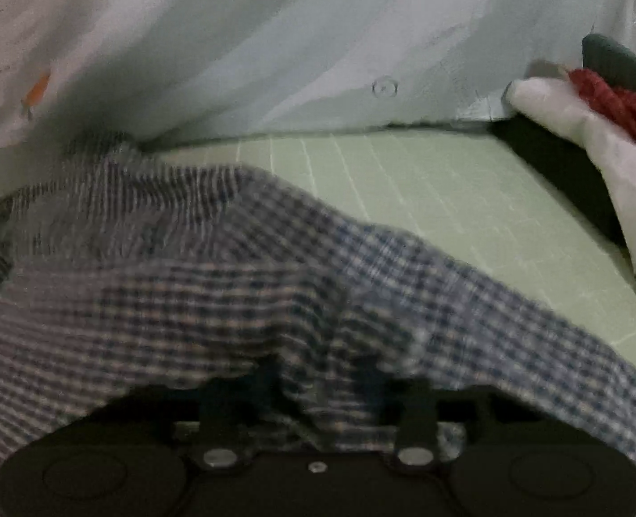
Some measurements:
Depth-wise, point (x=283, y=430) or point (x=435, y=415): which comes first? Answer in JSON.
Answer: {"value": "point (x=435, y=415)"}
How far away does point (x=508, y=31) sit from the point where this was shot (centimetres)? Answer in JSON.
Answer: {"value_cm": 30.6}
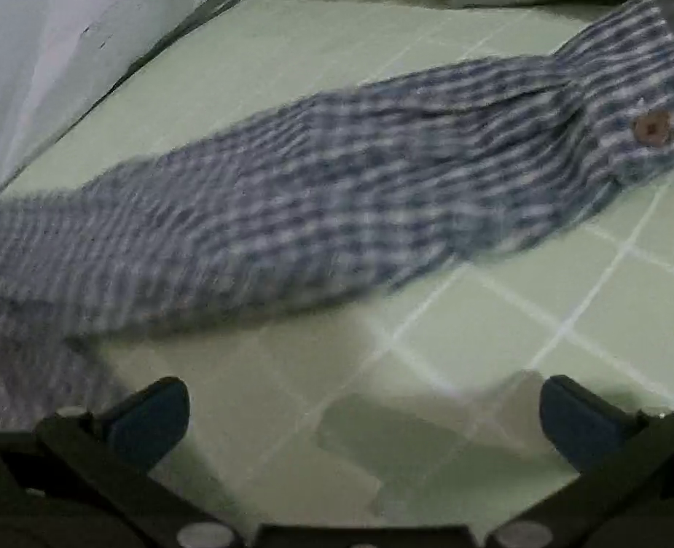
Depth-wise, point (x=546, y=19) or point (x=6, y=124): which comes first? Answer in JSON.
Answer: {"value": "point (x=546, y=19)"}
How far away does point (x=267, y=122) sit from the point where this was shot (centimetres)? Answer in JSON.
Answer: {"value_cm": 30.1}
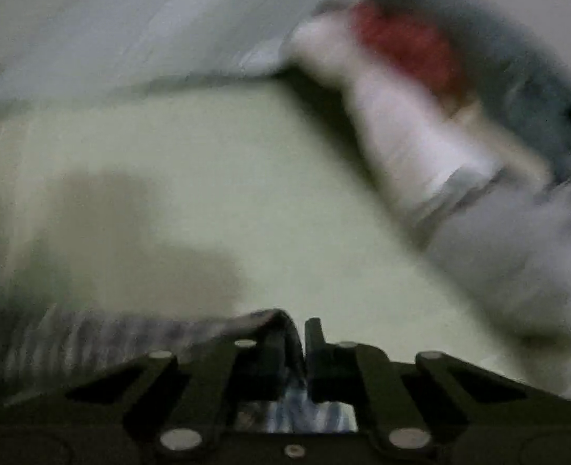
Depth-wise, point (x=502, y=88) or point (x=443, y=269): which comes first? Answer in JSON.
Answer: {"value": "point (x=502, y=88)"}
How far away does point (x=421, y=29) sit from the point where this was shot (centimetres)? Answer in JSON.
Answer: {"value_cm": 27.3}
